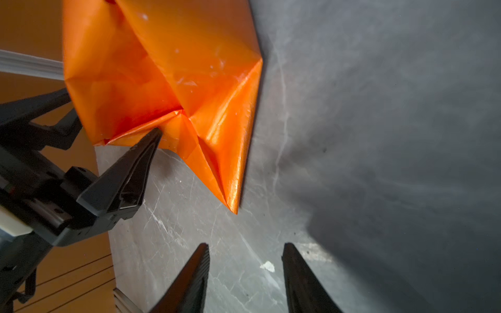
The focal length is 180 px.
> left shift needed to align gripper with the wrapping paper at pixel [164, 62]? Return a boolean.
True
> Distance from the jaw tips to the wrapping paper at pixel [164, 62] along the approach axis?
About 0.037 meters
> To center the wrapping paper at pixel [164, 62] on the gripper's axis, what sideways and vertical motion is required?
Left: 0.042 meters, up: 0.086 meters
